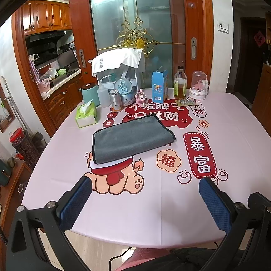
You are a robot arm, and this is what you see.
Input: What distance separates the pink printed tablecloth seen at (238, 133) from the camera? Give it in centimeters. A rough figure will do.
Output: That's 45 centimeters.
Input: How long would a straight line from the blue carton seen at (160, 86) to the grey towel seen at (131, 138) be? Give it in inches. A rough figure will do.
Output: It's about 13 inches.
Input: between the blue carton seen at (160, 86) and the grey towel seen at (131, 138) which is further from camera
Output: The blue carton is further.
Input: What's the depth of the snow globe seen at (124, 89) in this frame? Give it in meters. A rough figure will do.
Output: Maybe 0.66 meters.
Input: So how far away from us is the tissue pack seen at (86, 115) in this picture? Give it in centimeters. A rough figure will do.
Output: 58 centimeters.
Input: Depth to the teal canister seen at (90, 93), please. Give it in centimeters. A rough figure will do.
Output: About 68 centimeters.
